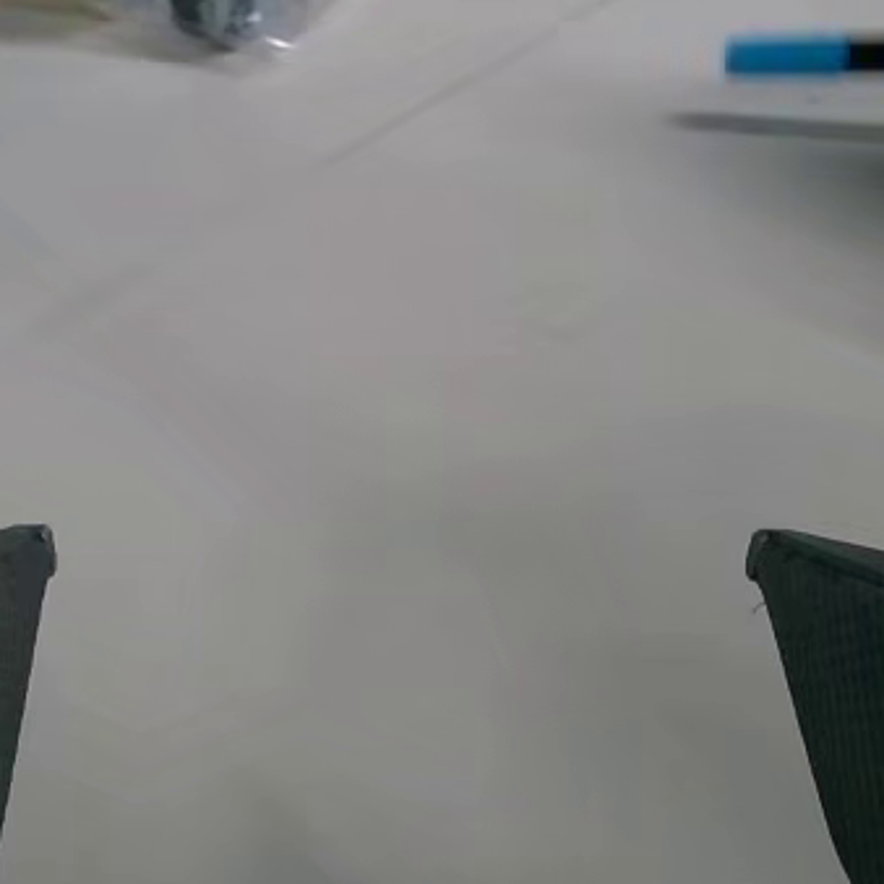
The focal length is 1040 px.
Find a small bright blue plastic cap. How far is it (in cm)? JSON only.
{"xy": [752, 56], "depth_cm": 32.4}
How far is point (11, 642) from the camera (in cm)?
9.2
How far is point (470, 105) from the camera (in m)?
0.36
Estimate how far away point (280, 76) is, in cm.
40.3
